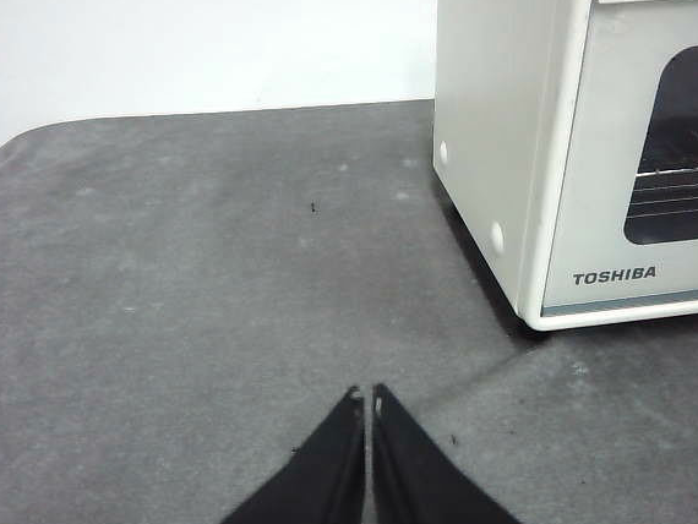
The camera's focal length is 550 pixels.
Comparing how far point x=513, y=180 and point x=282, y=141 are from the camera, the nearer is point x=513, y=180.
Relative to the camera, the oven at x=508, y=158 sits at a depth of twenty-seven centimetres.
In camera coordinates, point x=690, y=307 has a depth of twenty-eight centimetres.
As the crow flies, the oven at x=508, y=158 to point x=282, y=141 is thirty-eight centimetres.
